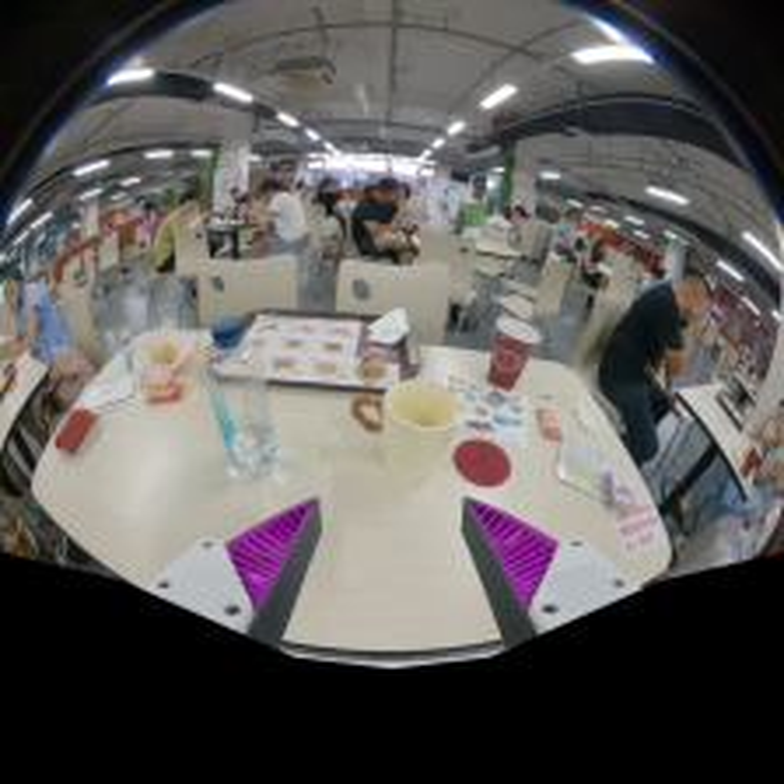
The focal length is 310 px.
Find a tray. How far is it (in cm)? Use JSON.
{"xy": [407, 355], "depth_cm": 59.7}
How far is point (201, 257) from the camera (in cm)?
174.2
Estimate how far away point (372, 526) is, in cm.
33.1
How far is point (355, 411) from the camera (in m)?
0.40
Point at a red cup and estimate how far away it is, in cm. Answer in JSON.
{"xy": [516, 341], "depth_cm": 51.7}
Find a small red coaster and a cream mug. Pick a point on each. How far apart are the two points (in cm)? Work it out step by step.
Small red coaster: pixel (484, 463), depth ≈ 42.8 cm
Cream mug: pixel (432, 414), depth ≈ 41.1 cm
Gap in the image plane ≈ 11.1 cm
Depth gap = 42.8 − 41.1 = 1.7 cm
Distance = √(gap in the image plane² + depth gap²) = √(11.1² + 1.7²) = 11.2 cm
